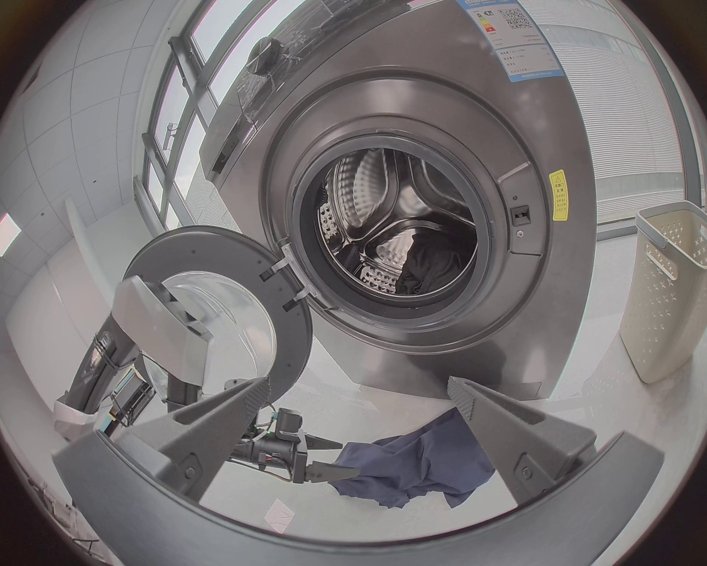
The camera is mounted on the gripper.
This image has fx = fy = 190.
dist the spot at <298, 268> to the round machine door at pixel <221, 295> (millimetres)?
161 mm.
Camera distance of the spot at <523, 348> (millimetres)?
248 mm.
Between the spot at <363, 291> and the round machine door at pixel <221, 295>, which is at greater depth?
The spot at <363, 291>.
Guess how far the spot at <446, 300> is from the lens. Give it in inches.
12.0 in.
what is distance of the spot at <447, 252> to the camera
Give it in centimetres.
37.9 cm.
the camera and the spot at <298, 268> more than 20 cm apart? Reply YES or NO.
YES.
